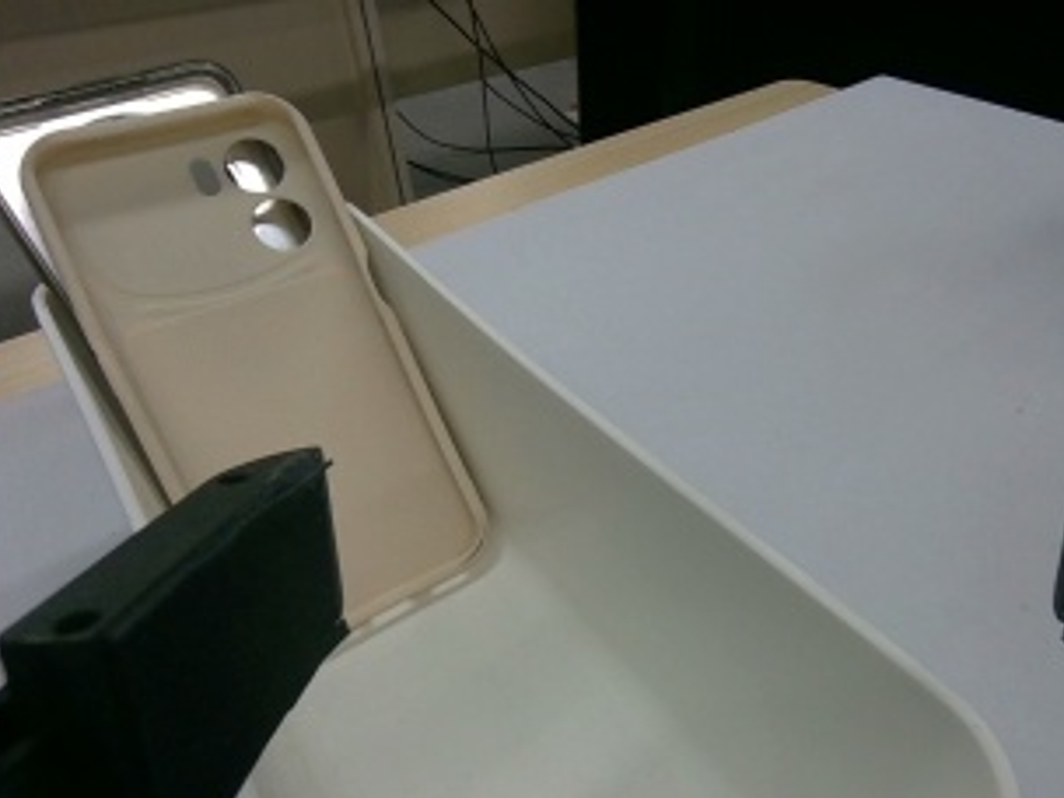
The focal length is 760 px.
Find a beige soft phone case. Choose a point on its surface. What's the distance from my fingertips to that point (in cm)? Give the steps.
Where the fingertips would meet: pixel (701, 471), depth ≈ 11.4 cm
Beige soft phone case: pixel (264, 351), depth ≈ 24.0 cm
Ahead = object depth - fingertip depth = 24.0 - 11.4 = 12.6 cm
Right of the fingertips ≈ -12.8 cm
Down from the fingertips ≈ -2.9 cm
Straight-line distance = sqrt(ahead^2 + right^2 + down^2) = sqrt(12.6^2 + (-12.8)^2 + (-2.9)^2) = 18.2 cm
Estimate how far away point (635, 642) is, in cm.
21.4
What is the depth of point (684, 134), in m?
0.62
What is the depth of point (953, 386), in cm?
34.4
